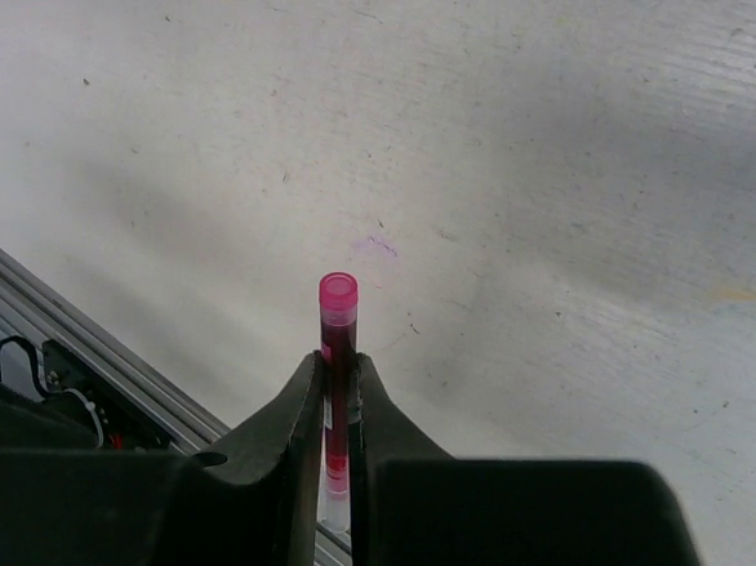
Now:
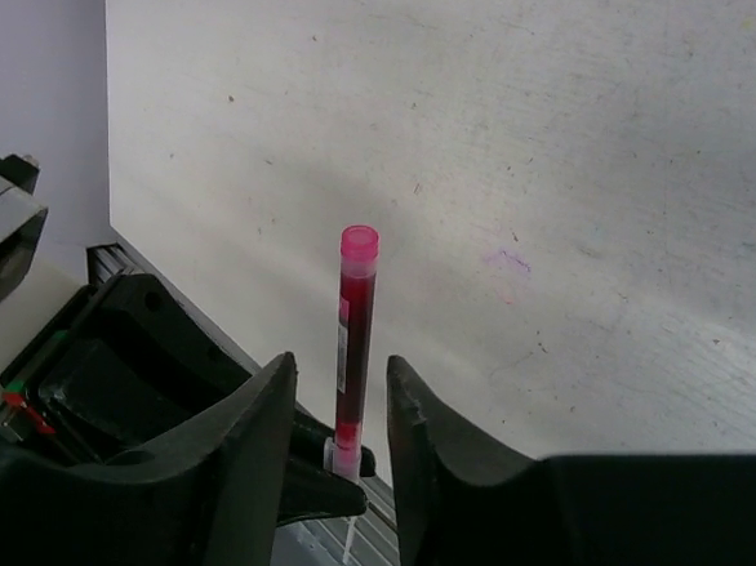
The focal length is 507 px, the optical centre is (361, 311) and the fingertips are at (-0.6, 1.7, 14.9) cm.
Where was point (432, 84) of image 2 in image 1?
[291, 70]
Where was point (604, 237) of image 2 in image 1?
[459, 222]
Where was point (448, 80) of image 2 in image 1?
[305, 67]
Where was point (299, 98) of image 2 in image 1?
[159, 83]
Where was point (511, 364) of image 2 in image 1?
[387, 345]
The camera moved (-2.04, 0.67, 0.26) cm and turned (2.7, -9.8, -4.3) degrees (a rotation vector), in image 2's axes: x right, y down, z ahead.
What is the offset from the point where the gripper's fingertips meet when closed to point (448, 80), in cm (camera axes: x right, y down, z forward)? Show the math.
Match in image 1: (305, 67)
Lens distortion: small
Corrected for the turn = (305, 67) rotated by (-2.7, 9.8, 4.3) degrees = (409, 96)
Disparity in x = 409 − 448 = -39 px
Pixels from centre = 409 − 361 = 48 px
Depth = (focal length × move right − pixels from centre × move ahead) / disparity = (507 × (-2.04) − 48 × 0.26) / (-39) = (-1034.28 − 12.48) / (-39) = -1046.76 / (-39) = 26.8 cm
Right of the camera = (x − centre x) × depth / focal length = (448 − 361) × 26.8 / 507 = 4.6 cm
Down from the camera = (y − centre y) × depth / focal length = (80 − 311) × 26.8 / 507 = -12.2 cm
Offset = (right, down, depth) − fingertips = (4.6, -12.2, 26.8) − (-0.6, 1.7, 14.9) = (5.2, -13.9, 11.9) cm
If I closed now, would that point be between the fingertips? no
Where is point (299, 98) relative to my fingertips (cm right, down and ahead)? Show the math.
Match in image 1: (159, 83)
Lens distortion: small, but the point shifts too little to triangulate reliably
Depth ≈ 34.3 cm
Right of the camera = (x − centre x) × depth / focal length = (299 − 361) × 34.3 / 507 = -4.2 cm
Down from the camera = (y − centre y) × depth / focal length = (98 − 311) × 34.3 / 507 = -14.4 cm
Offset = (right, down, depth) − fingertips = (-4.2, -14.4, 34.3) − (-0.6, 1.7, 14.9) = (-3.6, -16.1, 19.4) cm
If I closed now, would that point be between the fingertips? no
